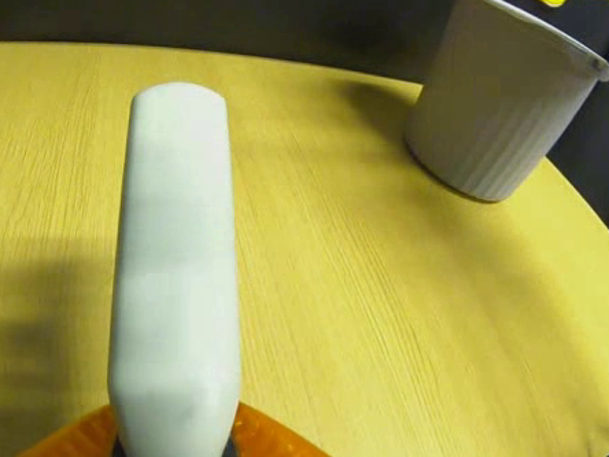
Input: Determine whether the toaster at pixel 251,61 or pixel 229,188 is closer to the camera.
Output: can't see any toaster
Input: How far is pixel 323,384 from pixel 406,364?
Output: ~7.6 centimeters
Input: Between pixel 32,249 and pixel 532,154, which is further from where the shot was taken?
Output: pixel 532,154
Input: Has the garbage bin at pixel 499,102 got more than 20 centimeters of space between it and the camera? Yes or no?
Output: yes
